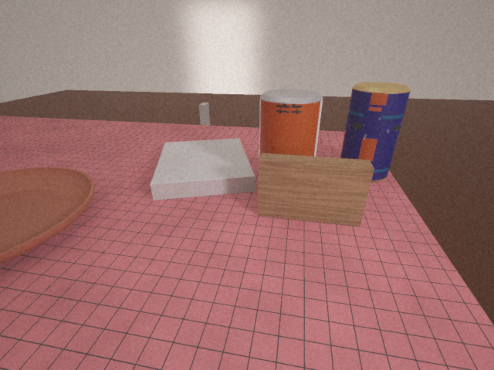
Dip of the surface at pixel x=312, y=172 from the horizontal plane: 90°
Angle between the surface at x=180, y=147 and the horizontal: 0°
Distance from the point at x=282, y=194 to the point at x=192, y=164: 14.6 centimetres
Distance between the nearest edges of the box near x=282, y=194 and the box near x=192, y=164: 3.4 centimetres
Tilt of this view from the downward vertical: 62°
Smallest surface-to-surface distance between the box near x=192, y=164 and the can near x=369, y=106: 13.1 centimetres
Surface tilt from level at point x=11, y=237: 0°
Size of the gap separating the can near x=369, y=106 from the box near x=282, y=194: 8.5 centimetres
